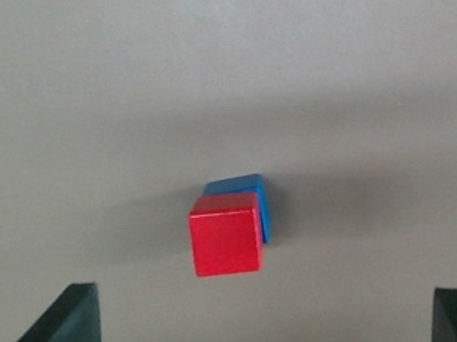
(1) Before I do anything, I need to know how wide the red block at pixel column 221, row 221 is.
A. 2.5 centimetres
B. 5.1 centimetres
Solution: B
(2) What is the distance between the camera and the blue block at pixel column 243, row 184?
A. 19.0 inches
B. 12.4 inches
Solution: A
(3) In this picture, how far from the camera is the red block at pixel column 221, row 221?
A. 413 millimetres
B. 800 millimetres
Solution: A
